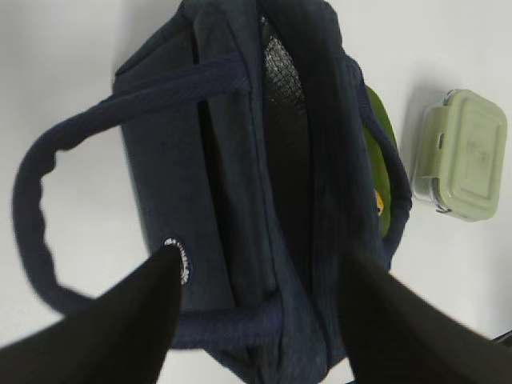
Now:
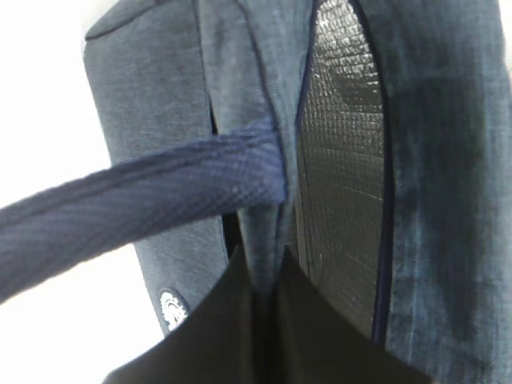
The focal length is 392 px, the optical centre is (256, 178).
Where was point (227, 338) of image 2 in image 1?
on the gripper
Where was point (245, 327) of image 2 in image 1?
on the gripper
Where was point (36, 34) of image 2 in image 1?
[77, 62]
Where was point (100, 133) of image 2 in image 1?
[118, 135]
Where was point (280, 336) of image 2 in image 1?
on the gripper
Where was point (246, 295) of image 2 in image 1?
on the gripper
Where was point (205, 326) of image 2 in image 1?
on the gripper
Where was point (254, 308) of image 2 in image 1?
on the gripper
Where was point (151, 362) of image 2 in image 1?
on the gripper
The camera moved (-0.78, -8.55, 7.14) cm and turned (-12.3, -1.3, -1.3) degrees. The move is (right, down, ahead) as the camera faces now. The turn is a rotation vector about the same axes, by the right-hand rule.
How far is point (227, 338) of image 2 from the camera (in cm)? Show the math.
In image 1: it moves with the camera, so can't triangulate
Depth by eye ≈ 7.0 cm
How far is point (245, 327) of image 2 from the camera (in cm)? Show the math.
In image 1: it moves with the camera, so can't triangulate
Depth by eye ≈ 7.5 cm
